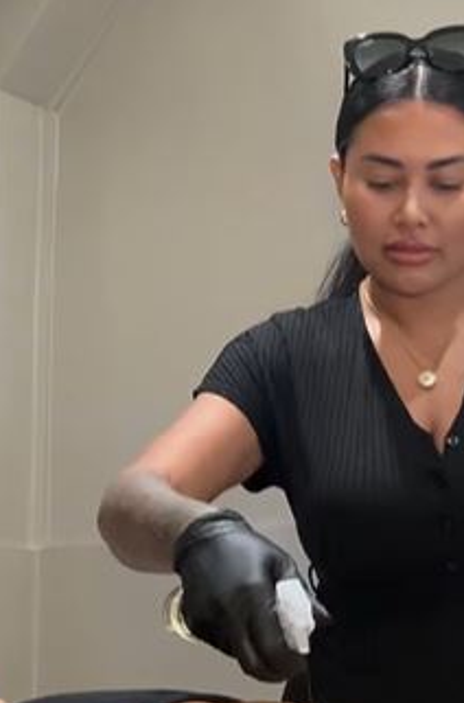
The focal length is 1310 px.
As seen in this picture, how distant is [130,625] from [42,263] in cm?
71

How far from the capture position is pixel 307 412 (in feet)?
4.10

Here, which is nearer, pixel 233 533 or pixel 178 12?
pixel 233 533

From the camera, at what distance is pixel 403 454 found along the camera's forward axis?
1.18 meters

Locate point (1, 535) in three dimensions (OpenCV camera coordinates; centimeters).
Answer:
(-40, 32, 222)

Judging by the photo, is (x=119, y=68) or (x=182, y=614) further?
(x=119, y=68)

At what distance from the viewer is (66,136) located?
7.94 ft

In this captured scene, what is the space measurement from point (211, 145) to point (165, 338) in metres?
0.32

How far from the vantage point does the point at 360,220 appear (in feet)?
4.17

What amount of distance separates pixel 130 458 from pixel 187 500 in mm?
1013

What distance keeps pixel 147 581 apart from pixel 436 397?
929 millimetres

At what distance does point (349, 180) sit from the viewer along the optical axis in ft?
4.22

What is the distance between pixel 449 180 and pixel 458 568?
0.36 metres

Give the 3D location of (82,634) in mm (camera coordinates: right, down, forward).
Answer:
(-246, 464, 2124)

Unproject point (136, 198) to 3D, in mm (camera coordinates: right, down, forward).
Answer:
(-164, -262, 2240)

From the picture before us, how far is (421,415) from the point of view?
1215mm

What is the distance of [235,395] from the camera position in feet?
4.19

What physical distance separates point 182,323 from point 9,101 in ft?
1.99

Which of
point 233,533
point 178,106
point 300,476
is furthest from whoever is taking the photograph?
point 178,106

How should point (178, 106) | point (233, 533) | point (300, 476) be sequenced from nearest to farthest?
point (233, 533) → point (300, 476) → point (178, 106)

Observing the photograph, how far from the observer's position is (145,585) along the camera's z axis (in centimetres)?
204

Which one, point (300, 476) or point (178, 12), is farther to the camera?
point (178, 12)

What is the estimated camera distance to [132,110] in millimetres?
2287
